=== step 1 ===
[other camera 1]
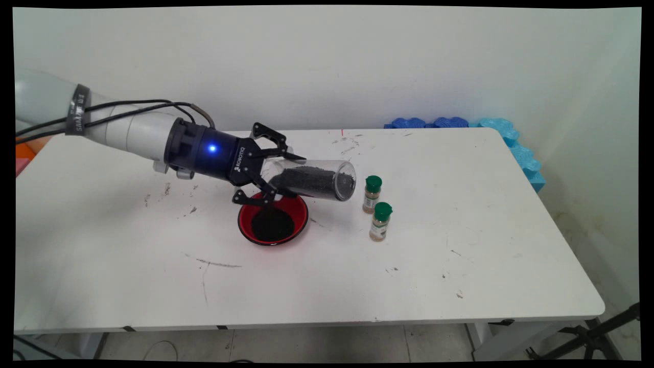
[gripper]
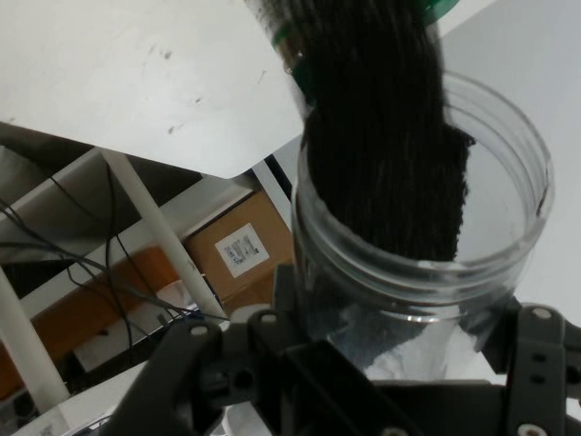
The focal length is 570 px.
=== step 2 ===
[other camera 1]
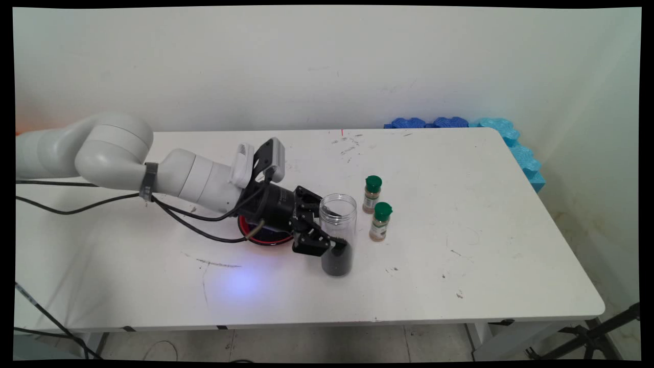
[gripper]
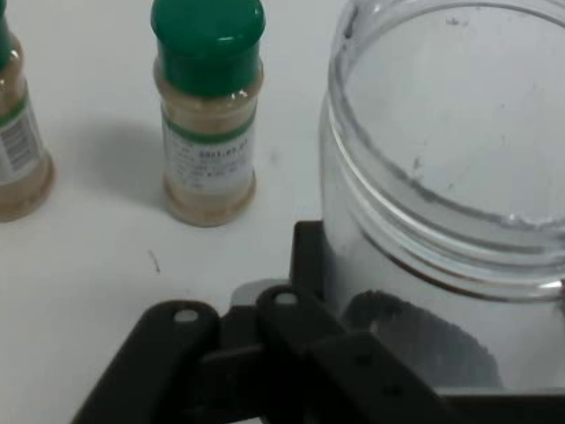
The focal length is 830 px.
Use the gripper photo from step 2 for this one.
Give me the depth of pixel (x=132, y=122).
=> 36.1 centimetres
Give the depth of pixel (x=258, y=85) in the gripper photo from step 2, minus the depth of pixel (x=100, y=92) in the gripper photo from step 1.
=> -13.5 centimetres
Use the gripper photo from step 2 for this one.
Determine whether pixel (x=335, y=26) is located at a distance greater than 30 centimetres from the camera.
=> yes
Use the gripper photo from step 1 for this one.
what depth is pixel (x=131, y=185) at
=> 117.9 centimetres
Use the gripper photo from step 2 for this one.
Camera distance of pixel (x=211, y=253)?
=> 32.9 centimetres
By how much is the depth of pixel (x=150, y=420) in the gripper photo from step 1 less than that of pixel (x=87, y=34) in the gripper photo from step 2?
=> 28.4 centimetres
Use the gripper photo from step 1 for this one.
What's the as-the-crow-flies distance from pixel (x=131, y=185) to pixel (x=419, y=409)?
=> 113.0 centimetres
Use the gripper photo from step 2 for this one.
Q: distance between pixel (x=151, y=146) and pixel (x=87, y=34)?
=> 7.2 centimetres
